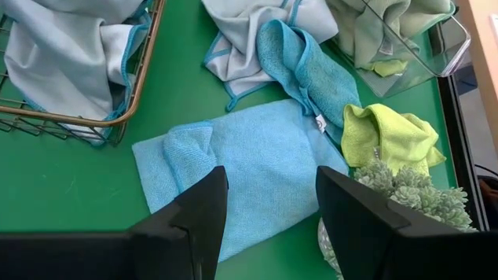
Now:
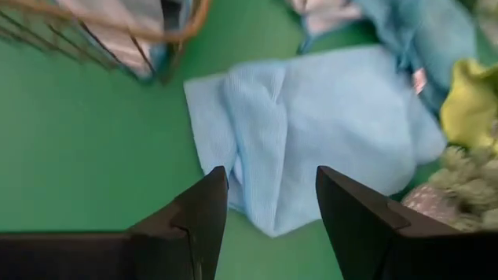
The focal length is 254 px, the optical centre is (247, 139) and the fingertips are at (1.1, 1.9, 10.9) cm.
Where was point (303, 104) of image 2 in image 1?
[229, 151]
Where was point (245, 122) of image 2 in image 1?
[183, 170]
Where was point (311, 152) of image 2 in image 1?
[239, 189]
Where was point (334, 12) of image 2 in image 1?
[251, 78]
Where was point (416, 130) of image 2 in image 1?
[325, 160]
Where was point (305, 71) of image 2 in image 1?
[230, 125]
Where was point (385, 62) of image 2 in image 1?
[293, 112]
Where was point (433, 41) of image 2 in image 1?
[323, 94]
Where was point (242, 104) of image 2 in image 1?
[180, 156]
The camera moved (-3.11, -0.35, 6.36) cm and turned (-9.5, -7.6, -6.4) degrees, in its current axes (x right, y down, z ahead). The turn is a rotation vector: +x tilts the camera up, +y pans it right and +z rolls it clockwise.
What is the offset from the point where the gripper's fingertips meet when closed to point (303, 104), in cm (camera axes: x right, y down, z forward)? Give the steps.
In image 1: (229, 151)
Lens distortion: small
Without the rotation = (229, 151) rotated by (9.5, 7.6, 6.4) degrees = (264, 109)
Parallax in x = 264 - 303 = -39 px
Pixels from centre = 264 - 247 = 17 px
Depth = (focal length * move right - pixels from centre * move ahead) / parallax = (254 * (-3.11) - 17 * 6.36) / (-39) = (-789.94 - 108.12) / (-39) = -898.06 / (-39) = 23.0 cm
Right of the camera = (x - centre x) * depth / focal length = (303 - 247) * 23.0 / 254 = 5.1 cm
Down from the camera = (y - centre y) * depth / focal length = (104 - 139) * 23.0 / 254 = -3.2 cm
From the fingertips = (right, down, depth) - fingertips = (5.1, -3.2, 23.0) - (1.1, 1.9, 10.9) = (4.0, -5.1, 12.1) cm
Would the fingertips close on that exact spot? no
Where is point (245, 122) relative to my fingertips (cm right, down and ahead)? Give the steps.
In image 1: (183, 170)
Lens distortion: small
Without the rotation = (183, 170) rotated by (9.5, 7.6, 6.4) degrees = (217, 122)
Parallax in x = 217 - 245 = -28 px
Pixels from centre = 217 - 247 = -30 px
Depth = (focal length * move right - pixels from centre * move ahead) / parallax = (254 * (-3.11) - (-30) * 6.36) / (-28) = (-789.94 - (-190.8)) / (-28) = -599.14 / (-28) = 21.4 cm
Right of the camera = (x - centre x) * depth / focal length = (245 - 247) * 21.4 / 254 = -0.2 cm
Down from the camera = (y - centre y) * depth / focal length = (122 - 139) * 21.4 / 254 = -1.4 cm
From the fingertips = (right, down, depth) - fingertips = (-0.2, -1.4, 21.4) - (1.1, 1.9, 10.9) = (-1.3, -3.3, 10.5) cm
Would the fingertips close on that exact spot? no
